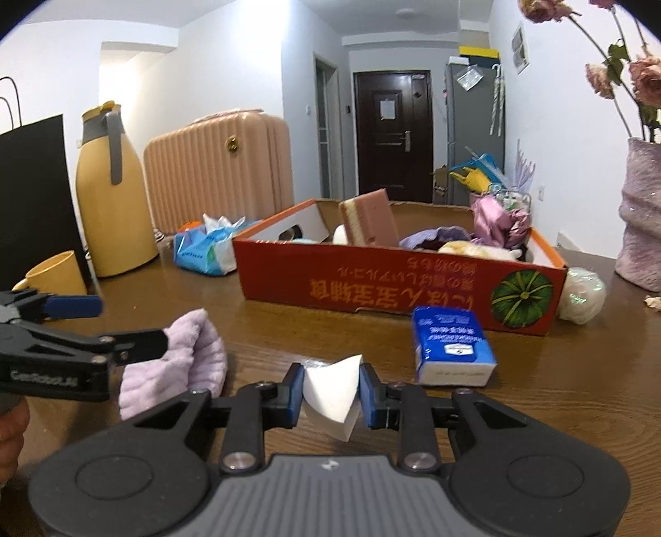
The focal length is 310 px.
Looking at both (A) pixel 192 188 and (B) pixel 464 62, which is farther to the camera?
(B) pixel 464 62

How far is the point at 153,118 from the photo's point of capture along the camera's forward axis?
108.68 inches

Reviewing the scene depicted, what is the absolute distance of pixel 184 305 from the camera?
335 millimetres

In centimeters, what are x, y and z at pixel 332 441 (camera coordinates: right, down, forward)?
(0.1, 8.6, 17.1)

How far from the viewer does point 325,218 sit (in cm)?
49.8

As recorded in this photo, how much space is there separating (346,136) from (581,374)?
447.5cm

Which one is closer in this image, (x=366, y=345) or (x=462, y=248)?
(x=366, y=345)

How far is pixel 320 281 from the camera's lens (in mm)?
292

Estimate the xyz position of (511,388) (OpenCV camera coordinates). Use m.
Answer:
(0.133, 0.067, 0.193)

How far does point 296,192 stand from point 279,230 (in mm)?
2711

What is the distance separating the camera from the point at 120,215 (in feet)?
1.36

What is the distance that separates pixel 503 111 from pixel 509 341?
9.556ft

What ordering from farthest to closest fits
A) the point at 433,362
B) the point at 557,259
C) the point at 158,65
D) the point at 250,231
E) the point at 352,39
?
the point at 352,39
the point at 158,65
the point at 250,231
the point at 557,259
the point at 433,362

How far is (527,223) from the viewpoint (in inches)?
12.16

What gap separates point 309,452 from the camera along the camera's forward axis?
0.540 feet

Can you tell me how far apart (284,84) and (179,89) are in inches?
51.35

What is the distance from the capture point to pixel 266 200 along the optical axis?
0.52 meters

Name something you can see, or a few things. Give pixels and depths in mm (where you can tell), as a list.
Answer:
- white wedge sponge (335, 384): 130 mm
- blue tissue packet (450, 347): 200 mm
- towel (182, 359): 183 mm
- red cardboard box (372, 285): 275 mm
- black bag (33, 198)
